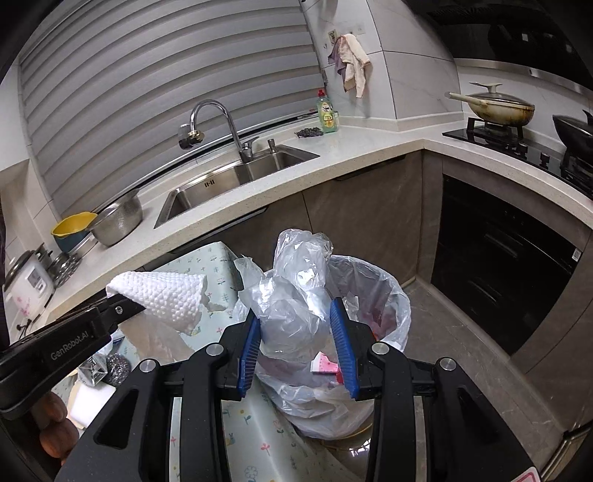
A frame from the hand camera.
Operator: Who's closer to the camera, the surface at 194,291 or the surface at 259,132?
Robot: The surface at 194,291
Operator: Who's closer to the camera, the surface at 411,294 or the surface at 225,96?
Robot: The surface at 225,96
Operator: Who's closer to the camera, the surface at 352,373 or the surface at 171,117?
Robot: The surface at 352,373
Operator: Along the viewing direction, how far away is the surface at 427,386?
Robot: 2.4 in
